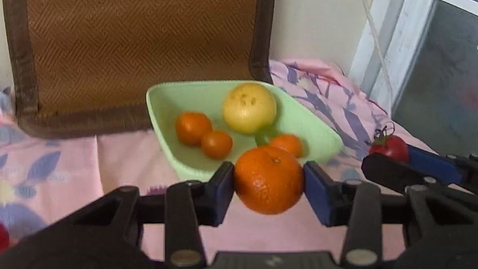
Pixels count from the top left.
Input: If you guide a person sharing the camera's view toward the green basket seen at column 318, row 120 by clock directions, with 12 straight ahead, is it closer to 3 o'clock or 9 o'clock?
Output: 3 o'clock
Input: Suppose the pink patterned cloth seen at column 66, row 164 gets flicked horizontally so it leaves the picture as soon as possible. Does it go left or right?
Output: left
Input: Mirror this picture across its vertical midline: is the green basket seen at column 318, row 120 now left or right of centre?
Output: left
